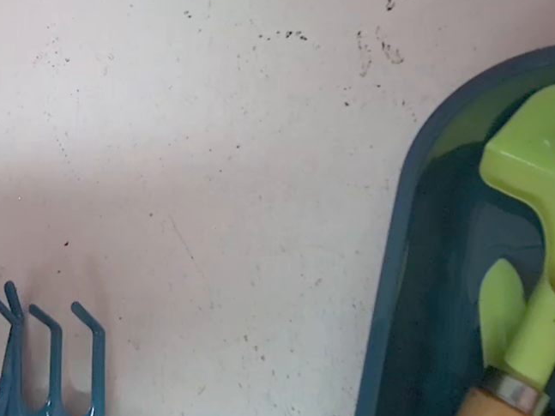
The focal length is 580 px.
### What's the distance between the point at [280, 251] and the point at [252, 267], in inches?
around 0.6in

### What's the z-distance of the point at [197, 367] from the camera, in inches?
around 12.3in

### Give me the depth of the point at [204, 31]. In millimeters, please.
around 342mm

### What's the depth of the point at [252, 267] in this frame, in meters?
around 0.312m

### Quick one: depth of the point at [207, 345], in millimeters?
around 313mm

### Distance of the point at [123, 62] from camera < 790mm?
yes

